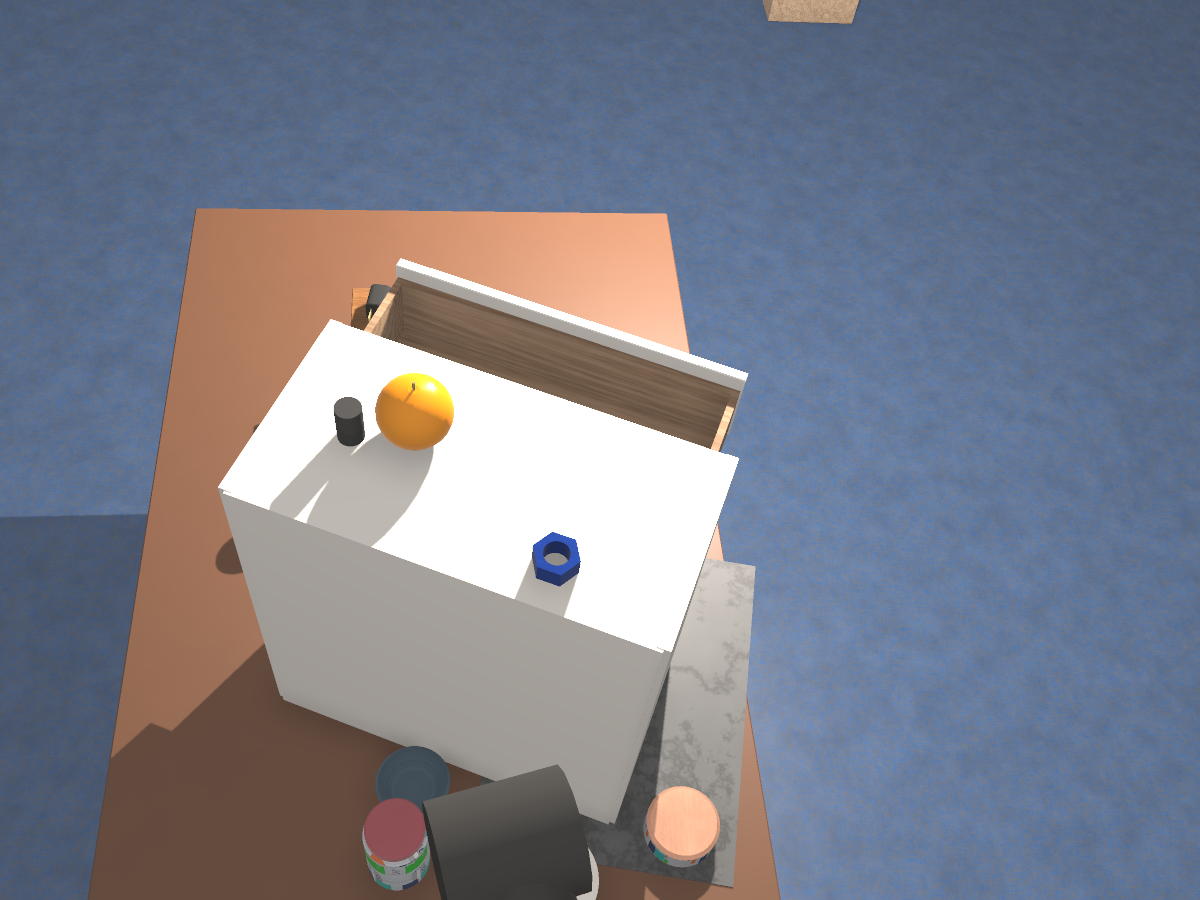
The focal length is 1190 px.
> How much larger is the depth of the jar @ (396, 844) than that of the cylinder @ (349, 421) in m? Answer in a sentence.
The jar @ (396, 844) sits deeper in the scene than the cylinder @ (349, 421), by 0.16 metres.
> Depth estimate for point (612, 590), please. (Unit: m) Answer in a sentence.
Relative to the camera, point (612, 590) sits at a depth of 1.04 metres.
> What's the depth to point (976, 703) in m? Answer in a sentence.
The picture puts point (976, 703) at a depth of 2.50 metres.
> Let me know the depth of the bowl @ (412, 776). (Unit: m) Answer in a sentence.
The distance from the camera to the bowl @ (412, 776) is 1.39 metres.
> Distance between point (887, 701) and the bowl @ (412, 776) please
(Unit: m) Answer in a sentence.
A straight line from point (887, 701) to the bowl @ (412, 776) would be 1.38 metres long.
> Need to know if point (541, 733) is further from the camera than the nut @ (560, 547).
yes
